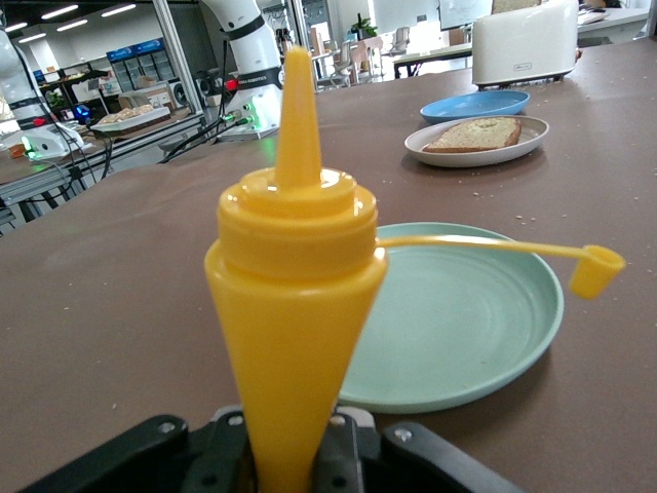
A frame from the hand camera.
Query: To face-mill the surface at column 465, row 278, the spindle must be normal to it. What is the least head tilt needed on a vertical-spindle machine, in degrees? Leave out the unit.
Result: 6
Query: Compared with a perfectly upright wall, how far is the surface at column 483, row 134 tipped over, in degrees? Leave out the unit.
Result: 89
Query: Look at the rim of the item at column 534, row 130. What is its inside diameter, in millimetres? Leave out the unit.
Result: 179
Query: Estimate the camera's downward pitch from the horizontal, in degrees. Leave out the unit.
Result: 27
